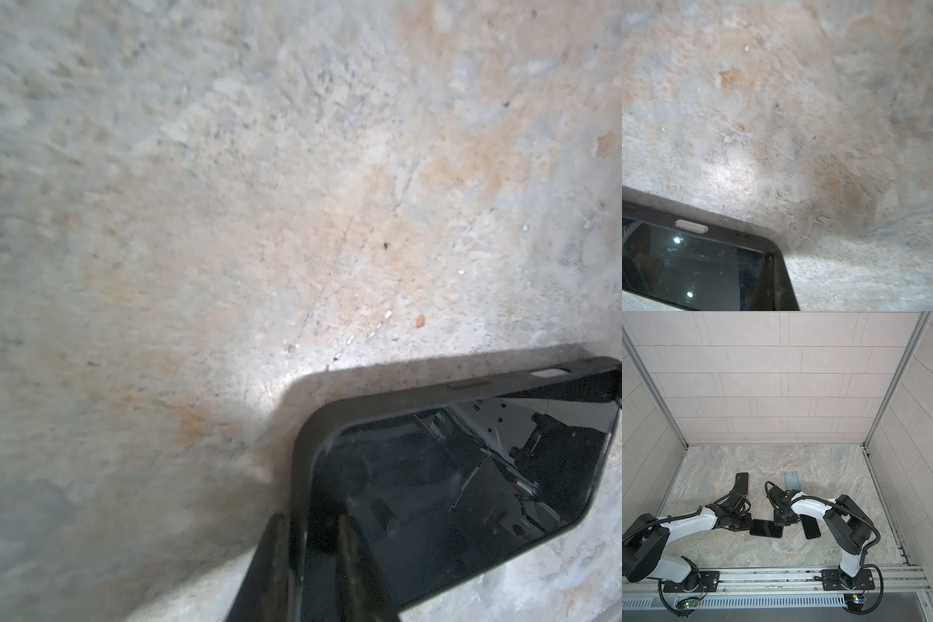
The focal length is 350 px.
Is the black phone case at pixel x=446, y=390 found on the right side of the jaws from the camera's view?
yep
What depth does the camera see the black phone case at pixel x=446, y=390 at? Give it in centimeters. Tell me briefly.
About 10.6cm from the camera.
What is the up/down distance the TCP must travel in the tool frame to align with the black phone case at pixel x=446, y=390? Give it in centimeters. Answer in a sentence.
Nudge it 2.5cm up.
